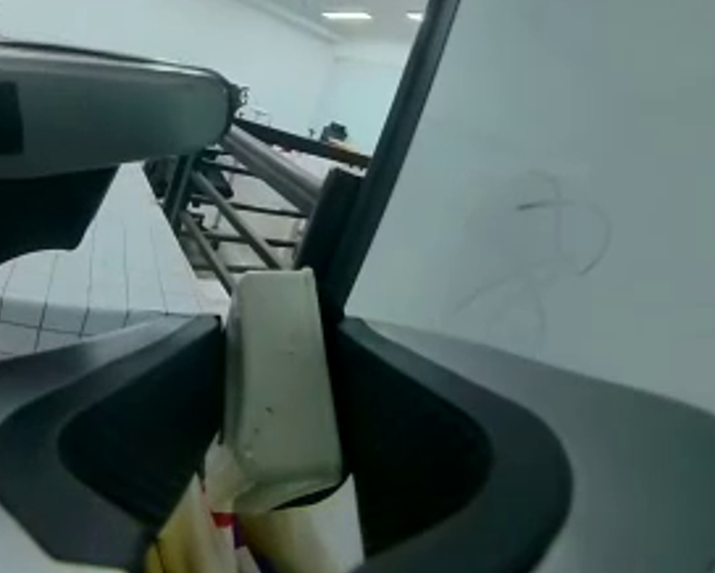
shallower of the point at 295,482 and the point at 14,248: The point at 295,482
the point at 584,140 to the point at 624,101 dist: 1.8 cm
the eraser located at 274,421 z-depth: 8.2 cm
